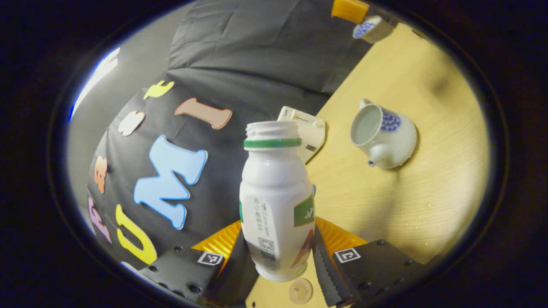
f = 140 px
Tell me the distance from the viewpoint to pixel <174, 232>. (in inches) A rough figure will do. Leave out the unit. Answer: 13
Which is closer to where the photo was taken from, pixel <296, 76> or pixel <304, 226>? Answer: pixel <304, 226>
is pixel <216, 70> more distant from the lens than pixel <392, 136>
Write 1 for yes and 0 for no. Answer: 1
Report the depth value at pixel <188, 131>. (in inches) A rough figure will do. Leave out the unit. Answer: 21
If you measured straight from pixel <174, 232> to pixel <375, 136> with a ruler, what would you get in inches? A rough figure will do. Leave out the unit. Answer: 25
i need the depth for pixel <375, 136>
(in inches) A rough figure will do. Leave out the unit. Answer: 5
